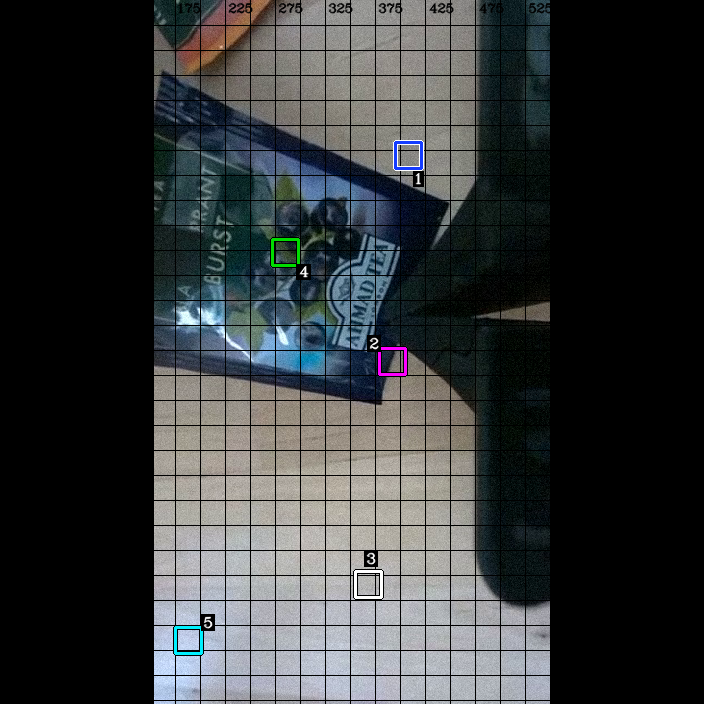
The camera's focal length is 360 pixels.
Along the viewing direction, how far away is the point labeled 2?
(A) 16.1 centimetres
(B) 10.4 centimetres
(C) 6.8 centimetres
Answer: (B) 10.4 centimetres
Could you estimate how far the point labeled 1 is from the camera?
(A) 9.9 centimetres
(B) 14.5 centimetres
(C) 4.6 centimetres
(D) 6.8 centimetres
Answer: (A) 9.9 centimetres
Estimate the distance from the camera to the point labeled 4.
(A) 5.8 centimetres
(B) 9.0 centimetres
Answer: (B) 9.0 centimetres
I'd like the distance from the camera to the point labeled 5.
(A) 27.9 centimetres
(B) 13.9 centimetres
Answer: (B) 13.9 centimetres
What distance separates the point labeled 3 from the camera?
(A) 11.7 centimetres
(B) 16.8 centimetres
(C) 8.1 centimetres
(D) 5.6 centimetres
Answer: (A) 11.7 centimetres
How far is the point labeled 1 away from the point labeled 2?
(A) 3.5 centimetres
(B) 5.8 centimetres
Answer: (B) 5.8 centimetres
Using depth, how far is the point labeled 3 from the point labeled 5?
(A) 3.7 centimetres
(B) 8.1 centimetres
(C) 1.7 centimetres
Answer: (B) 8.1 centimetres
